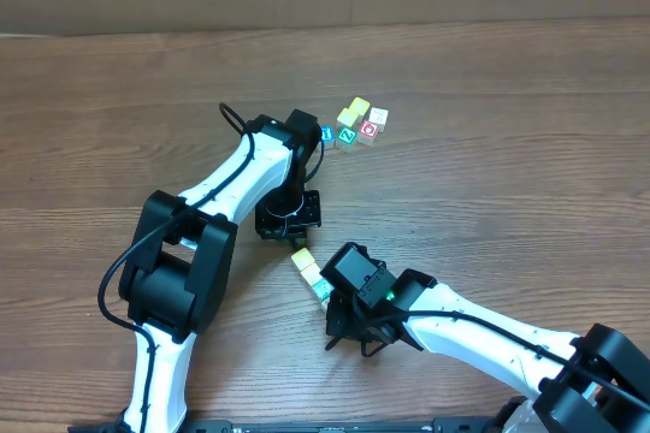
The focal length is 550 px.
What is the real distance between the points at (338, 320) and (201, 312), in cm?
30.4
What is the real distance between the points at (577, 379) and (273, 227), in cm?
46.8
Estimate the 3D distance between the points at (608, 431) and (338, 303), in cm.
40.7
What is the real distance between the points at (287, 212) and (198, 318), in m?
0.305
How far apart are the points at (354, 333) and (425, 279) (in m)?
0.193
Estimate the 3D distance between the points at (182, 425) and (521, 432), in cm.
40.8
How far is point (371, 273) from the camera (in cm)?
67.8
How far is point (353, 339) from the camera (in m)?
0.775
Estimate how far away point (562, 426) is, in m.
0.414
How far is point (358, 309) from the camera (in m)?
0.738
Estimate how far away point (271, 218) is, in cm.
83.3
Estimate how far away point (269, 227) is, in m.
0.829
